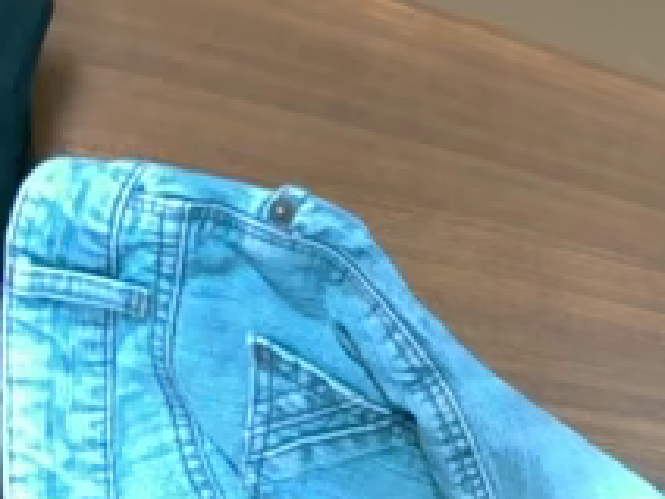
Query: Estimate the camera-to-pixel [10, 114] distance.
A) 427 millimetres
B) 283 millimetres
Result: A)
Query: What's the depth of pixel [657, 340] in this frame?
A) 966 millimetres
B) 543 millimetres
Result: B)
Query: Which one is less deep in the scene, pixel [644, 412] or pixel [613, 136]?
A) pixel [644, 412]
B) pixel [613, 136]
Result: A)
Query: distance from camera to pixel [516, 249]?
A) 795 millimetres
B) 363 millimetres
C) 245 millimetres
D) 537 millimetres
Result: D)
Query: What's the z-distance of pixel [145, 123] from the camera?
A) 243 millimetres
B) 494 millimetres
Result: B)
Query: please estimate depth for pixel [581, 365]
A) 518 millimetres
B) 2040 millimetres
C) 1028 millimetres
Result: A)
